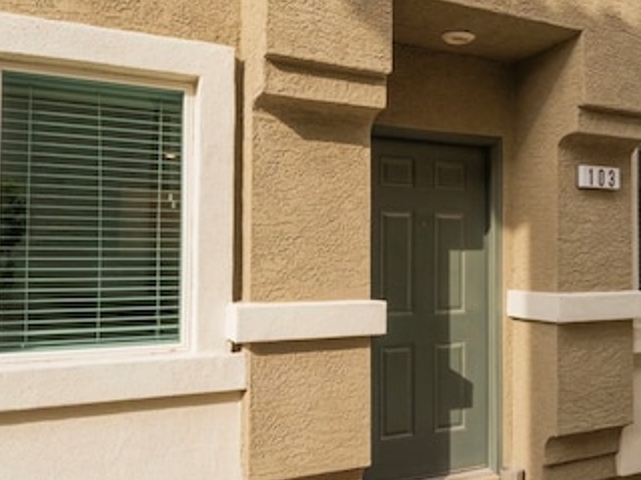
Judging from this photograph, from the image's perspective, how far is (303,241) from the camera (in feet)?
13.1

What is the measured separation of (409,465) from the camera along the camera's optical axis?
5036mm

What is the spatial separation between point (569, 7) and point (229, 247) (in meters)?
2.75

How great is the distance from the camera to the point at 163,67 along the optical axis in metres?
3.91

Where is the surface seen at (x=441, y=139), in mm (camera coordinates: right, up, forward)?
(917, 762, 4952)

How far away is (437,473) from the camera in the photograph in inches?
201

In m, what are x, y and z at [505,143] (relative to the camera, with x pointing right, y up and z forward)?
(1.44, 0.75, 5.04)

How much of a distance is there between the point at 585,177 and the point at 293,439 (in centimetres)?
265

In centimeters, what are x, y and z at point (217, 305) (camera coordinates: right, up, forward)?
(-57, -36, 406)

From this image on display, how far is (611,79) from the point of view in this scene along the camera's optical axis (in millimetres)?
4423

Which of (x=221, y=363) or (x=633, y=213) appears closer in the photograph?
(x=221, y=363)

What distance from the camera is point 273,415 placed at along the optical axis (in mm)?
3994

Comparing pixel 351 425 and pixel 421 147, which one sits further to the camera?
pixel 421 147

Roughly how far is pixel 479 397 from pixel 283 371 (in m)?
1.93

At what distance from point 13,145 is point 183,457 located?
192 centimetres

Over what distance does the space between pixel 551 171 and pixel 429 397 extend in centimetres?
192

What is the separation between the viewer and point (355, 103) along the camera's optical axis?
3.90 m

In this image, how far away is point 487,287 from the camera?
17.0 feet

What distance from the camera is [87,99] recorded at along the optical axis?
395 centimetres

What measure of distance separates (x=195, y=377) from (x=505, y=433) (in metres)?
2.51

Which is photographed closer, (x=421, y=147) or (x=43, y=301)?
(x=43, y=301)
